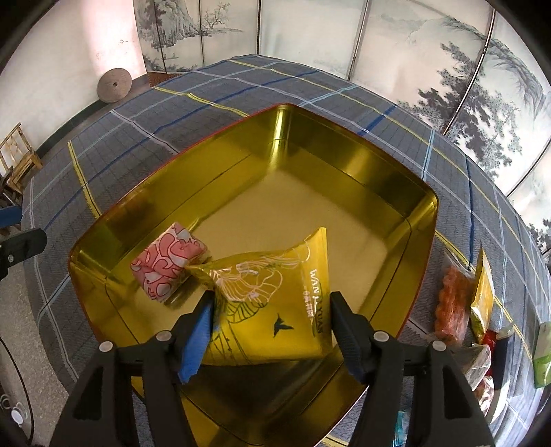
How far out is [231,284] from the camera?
0.320ft

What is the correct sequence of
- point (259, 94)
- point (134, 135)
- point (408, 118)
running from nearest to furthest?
point (134, 135) < point (259, 94) < point (408, 118)

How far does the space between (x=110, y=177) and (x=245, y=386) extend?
24.7 cm

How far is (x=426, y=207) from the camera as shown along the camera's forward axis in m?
0.147

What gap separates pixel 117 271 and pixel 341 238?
18.4cm

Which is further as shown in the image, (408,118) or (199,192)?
(408,118)

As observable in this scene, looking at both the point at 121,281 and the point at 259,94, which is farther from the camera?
the point at 259,94

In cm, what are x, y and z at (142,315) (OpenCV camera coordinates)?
(-9.3, 5.5, 12.4)

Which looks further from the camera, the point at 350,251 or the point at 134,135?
the point at 134,135

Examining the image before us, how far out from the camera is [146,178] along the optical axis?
120mm

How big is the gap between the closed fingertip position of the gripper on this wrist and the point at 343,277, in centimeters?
5.7

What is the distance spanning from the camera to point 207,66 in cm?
38.5

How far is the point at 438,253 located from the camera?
0.167 metres

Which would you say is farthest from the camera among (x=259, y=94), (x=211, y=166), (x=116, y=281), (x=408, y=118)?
(x=408, y=118)

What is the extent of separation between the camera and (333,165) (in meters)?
0.202

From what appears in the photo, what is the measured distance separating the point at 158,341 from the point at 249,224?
0.115 meters

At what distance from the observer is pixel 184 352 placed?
0.065 m

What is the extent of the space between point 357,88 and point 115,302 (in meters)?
0.551

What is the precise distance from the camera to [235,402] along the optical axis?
102mm

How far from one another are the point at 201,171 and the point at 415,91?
0.926 meters

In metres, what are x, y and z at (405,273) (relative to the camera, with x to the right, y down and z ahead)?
(0.095, 0.026, 0.127)

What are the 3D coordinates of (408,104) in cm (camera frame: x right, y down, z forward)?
(57.7, -56.5, 61.8)

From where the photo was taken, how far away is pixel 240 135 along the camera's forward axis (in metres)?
0.167

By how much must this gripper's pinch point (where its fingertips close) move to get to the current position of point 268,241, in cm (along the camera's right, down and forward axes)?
(-0.3, -3.4, 3.1)

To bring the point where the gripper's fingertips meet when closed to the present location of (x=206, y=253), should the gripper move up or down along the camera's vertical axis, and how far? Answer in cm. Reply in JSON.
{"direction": "up", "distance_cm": 2.5}

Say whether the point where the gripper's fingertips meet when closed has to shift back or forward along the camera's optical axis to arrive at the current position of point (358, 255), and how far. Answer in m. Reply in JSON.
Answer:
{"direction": "forward", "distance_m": 0.030}

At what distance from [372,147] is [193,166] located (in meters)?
0.149
